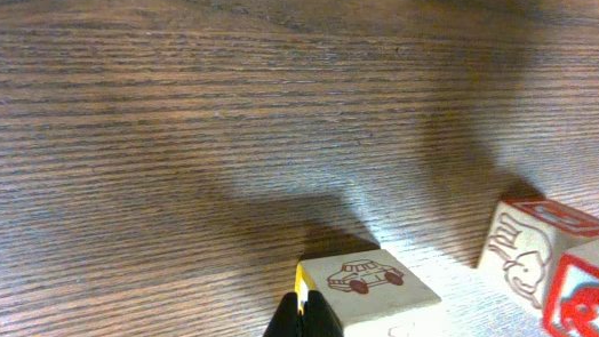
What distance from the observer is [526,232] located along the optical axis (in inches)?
4.87

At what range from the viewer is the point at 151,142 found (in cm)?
8.6

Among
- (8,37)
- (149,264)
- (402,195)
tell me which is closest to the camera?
(8,37)

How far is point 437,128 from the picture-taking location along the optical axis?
0.11 meters

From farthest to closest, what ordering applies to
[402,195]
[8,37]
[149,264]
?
1. [402,195]
2. [149,264]
3. [8,37]

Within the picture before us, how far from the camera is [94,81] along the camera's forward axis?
0.08 meters

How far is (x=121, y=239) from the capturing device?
3.53 inches

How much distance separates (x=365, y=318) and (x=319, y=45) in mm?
67

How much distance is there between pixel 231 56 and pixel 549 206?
122 millimetres

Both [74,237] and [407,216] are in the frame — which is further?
[407,216]

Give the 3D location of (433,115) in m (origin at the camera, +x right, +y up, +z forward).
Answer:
(0.041, 0.016, 0.112)

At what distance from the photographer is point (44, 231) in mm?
83

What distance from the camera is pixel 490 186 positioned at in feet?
0.43

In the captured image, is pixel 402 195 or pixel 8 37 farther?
pixel 402 195

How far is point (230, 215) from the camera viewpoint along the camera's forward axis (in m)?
0.10

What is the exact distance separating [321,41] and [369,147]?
0.108ft

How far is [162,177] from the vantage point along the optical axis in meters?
0.09

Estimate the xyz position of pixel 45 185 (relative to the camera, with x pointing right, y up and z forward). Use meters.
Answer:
(-0.055, -0.004, 0.080)

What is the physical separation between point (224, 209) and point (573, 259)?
10.0cm

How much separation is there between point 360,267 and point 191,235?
4.9cm

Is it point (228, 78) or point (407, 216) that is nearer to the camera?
point (228, 78)

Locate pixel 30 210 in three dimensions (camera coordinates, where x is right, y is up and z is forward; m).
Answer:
(-0.059, -0.009, 0.081)

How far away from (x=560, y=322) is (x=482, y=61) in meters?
0.08
